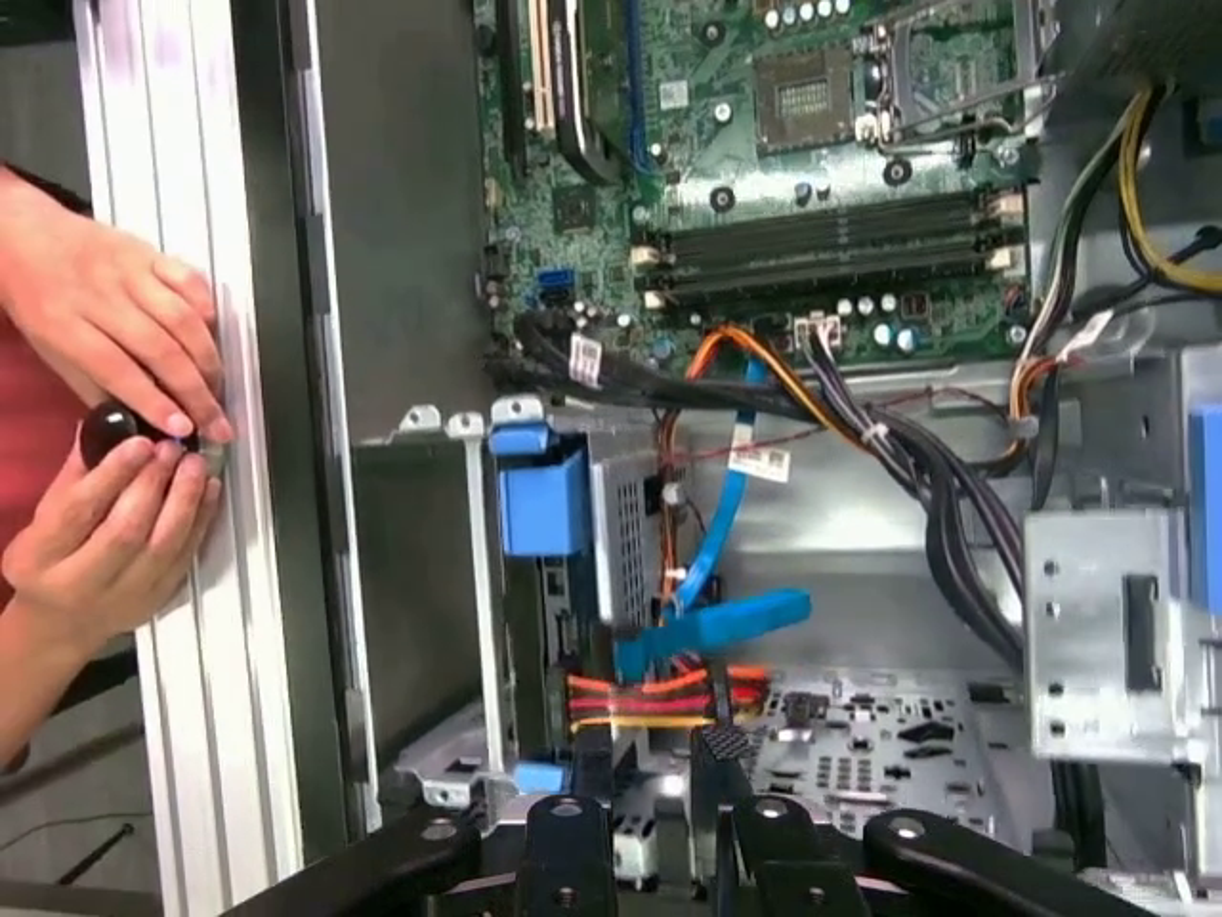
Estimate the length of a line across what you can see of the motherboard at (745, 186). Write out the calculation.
Real size ~ 24.3 cm
Opposite edges: (485, 186), (1026, 186)
Size in the image = 1026 - 485 = 541 px
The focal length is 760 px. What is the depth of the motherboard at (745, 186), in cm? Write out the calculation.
Depth = focal length * real size / size in the image = 760 * 24.3 / 541 = 34.1 cm
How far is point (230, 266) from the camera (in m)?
0.46
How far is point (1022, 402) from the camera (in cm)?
29.5
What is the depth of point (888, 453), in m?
0.28
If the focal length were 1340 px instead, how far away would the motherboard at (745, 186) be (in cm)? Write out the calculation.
Depth = focal length * real size / size in the image = 1340 * 24.3 / 541 = 60.2 cm
